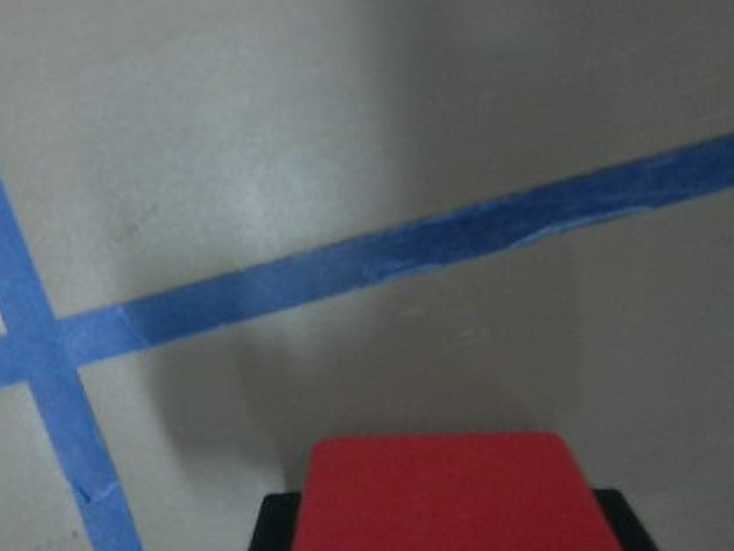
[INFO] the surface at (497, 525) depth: 13 centimetres
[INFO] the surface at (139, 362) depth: 16 centimetres
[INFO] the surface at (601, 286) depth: 16 centimetres
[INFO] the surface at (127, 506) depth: 17 centimetres
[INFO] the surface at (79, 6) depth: 15 centimetres
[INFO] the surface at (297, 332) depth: 16 centimetres
